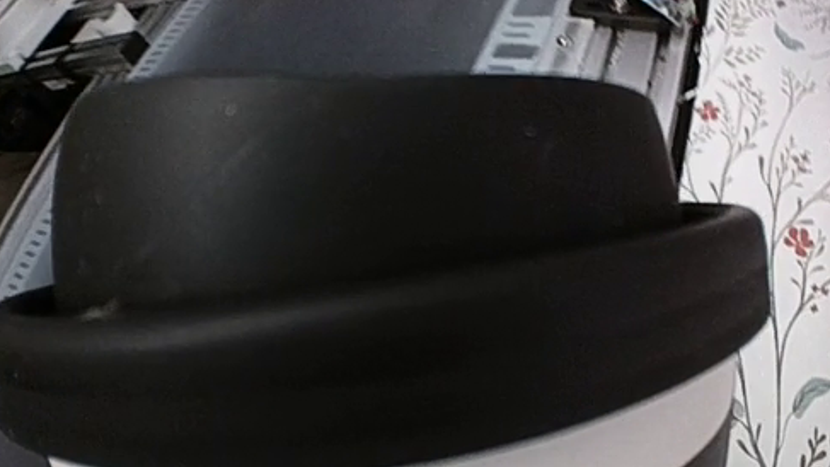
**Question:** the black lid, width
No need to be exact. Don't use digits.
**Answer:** three centimetres

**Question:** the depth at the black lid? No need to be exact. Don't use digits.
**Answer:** four centimetres

